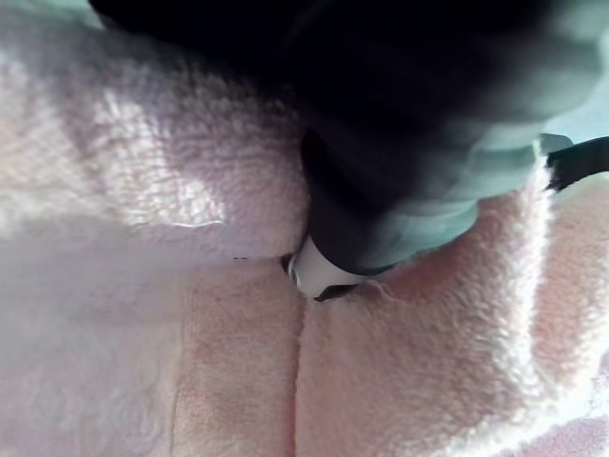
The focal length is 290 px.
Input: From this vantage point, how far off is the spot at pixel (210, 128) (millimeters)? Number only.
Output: 81
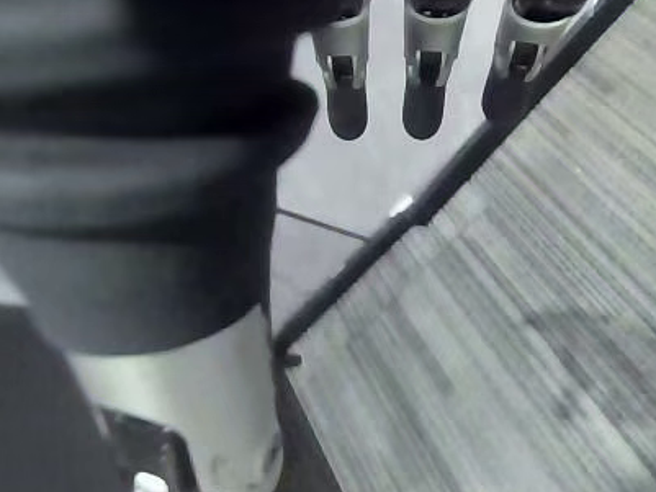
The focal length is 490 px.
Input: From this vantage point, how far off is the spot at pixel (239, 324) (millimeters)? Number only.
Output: 82
